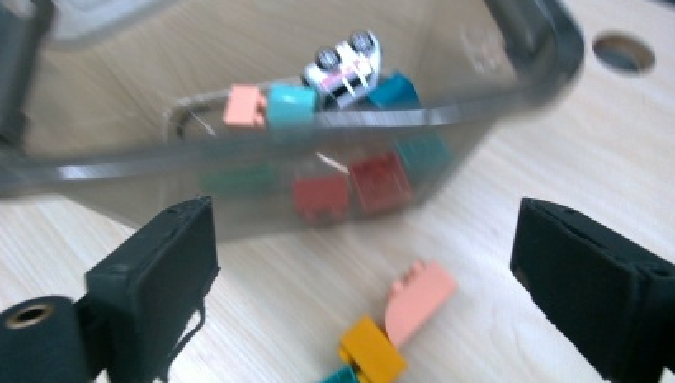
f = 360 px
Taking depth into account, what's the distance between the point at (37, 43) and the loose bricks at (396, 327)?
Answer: 0.225m
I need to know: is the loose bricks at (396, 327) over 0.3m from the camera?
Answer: no
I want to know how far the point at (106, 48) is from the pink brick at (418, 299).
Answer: 0.337m
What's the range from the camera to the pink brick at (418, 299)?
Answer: 0.190m
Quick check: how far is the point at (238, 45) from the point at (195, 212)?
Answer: 0.276m
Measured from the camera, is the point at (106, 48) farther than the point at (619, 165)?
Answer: yes
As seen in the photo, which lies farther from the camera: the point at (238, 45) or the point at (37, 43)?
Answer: the point at (238, 45)
